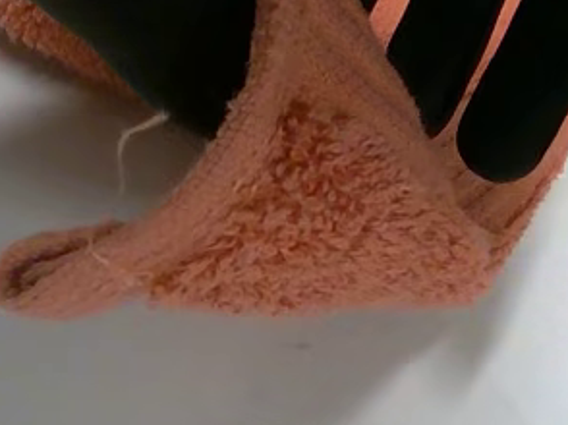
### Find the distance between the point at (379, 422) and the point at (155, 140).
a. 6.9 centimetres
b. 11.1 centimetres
a. 6.9 centimetres

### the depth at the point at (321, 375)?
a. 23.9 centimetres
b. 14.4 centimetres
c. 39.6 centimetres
b. 14.4 centimetres

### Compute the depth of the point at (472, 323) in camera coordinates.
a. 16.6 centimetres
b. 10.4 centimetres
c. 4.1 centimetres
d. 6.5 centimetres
a. 16.6 centimetres

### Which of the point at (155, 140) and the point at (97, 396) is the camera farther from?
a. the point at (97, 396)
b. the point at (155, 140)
b. the point at (155, 140)

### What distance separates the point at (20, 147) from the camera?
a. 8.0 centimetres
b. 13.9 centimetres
b. 13.9 centimetres

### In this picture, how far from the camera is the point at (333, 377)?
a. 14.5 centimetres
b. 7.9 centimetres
a. 14.5 centimetres

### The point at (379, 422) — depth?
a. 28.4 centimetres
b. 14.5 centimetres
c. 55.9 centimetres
b. 14.5 centimetres

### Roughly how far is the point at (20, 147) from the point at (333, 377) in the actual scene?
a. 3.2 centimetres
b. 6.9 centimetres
b. 6.9 centimetres

